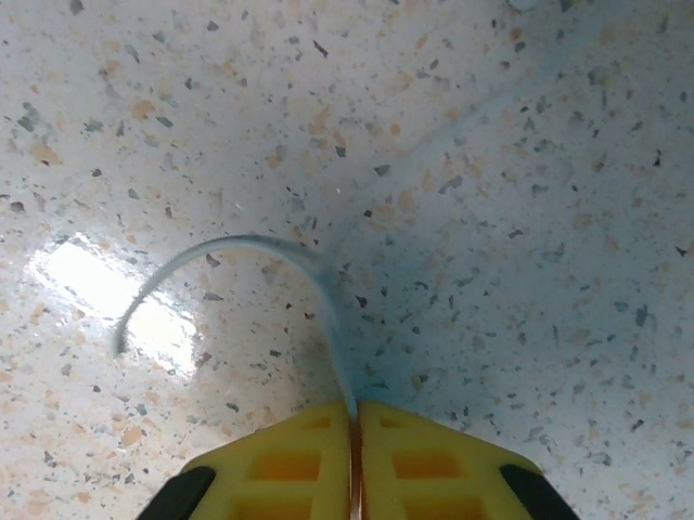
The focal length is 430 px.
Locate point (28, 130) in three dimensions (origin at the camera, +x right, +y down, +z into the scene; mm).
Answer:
(-56, -24, 74)

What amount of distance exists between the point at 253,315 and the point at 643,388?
9.2 cm

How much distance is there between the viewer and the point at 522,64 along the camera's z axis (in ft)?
0.26

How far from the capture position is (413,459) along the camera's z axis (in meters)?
0.07

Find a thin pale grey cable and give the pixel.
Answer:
[271, 247]

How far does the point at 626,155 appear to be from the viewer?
3.31 inches

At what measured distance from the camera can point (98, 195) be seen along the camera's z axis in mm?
78

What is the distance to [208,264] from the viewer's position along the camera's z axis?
83mm

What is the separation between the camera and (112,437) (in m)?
0.09

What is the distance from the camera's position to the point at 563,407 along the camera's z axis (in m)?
0.10

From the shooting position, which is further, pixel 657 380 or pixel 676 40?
pixel 657 380

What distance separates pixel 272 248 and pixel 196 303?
19mm

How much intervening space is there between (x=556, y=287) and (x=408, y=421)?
0.04m

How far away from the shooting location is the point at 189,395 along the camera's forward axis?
0.296 ft

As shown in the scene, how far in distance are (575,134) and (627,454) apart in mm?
80

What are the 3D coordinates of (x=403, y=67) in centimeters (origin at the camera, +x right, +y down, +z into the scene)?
(1.0, -3.6, 7.6)

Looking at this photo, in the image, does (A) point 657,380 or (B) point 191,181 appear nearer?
(B) point 191,181
